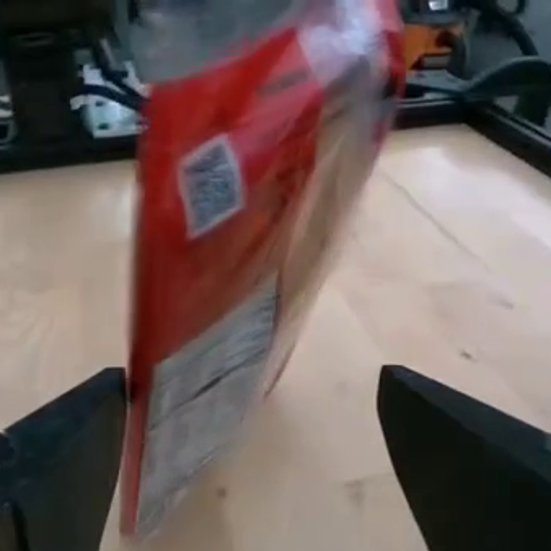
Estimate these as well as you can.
| end effector tip to the popcorn bag at (271, 113) distance | 5.3 centimetres. |
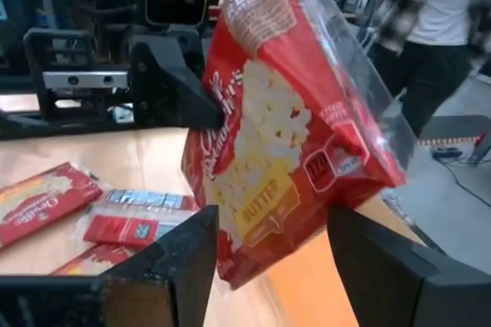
| end effector tip to the popcorn bag at (298, 155) distance | 2.4 centimetres. |
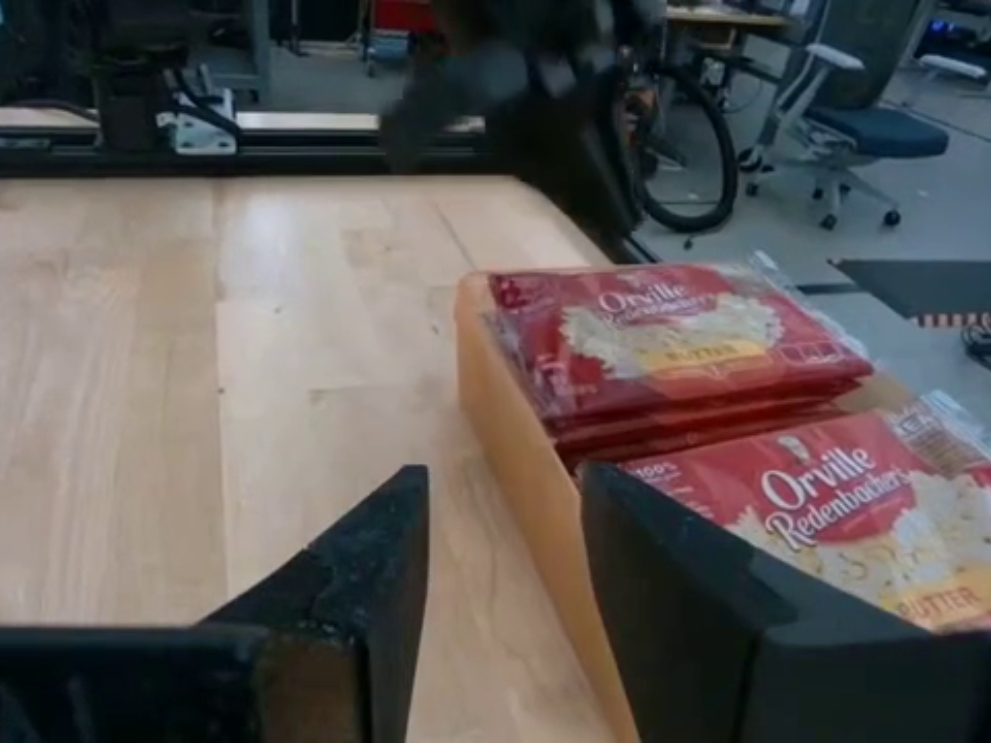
| end effector tip to the popcorn bag at (874, 496) distance | 20.7 centimetres. |
